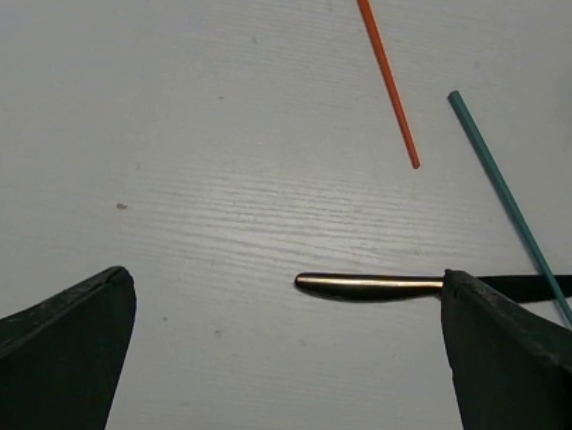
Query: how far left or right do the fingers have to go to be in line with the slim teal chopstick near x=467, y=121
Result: 12.0 centimeters right
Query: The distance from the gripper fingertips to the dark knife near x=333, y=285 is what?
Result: Approx. 21.4 centimeters
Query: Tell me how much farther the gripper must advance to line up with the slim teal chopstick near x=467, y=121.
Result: Approx. 22.6 centimeters
